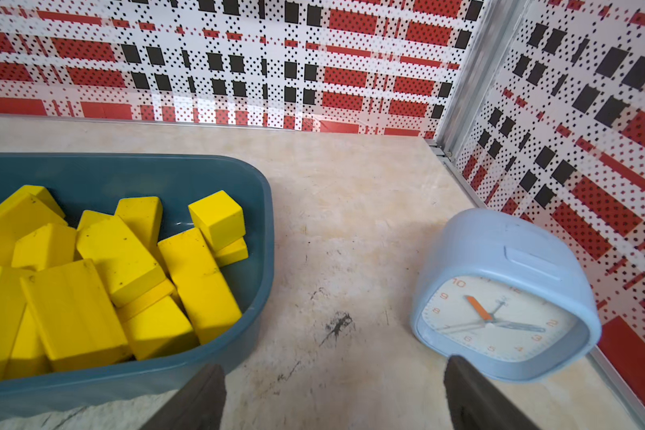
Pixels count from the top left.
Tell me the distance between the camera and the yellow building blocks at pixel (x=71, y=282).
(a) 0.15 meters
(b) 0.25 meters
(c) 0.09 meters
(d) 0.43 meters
a
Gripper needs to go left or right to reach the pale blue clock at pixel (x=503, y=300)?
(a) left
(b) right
b
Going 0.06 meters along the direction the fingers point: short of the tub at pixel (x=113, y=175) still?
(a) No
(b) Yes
b
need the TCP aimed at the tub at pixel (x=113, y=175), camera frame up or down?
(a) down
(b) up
b
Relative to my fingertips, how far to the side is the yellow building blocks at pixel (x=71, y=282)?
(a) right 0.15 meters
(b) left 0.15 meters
b
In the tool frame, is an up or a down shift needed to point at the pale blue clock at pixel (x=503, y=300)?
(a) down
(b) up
a
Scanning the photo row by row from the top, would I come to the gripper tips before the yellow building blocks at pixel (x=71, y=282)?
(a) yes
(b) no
b
